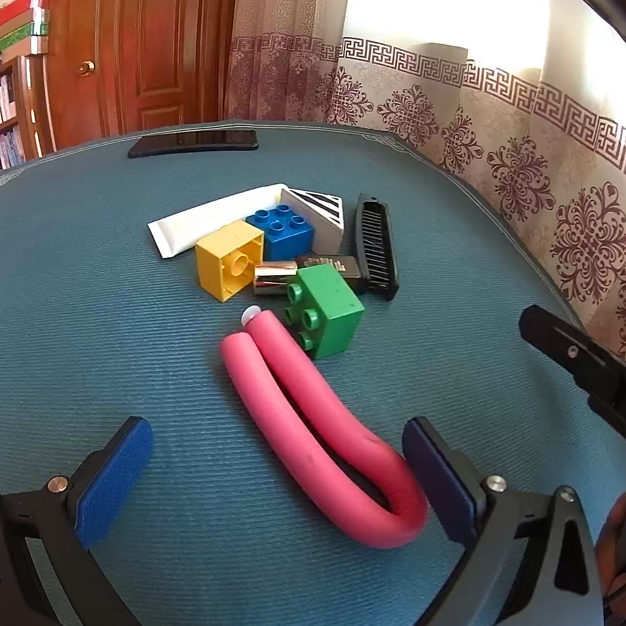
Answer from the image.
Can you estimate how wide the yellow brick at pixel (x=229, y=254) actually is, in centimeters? 4.2
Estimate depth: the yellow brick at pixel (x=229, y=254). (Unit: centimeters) 14.5
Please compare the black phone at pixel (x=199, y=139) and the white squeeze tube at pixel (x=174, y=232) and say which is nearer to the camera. white squeeze tube
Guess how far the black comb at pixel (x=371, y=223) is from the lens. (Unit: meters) 0.199
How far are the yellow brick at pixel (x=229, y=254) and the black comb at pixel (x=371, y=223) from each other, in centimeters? 11.3
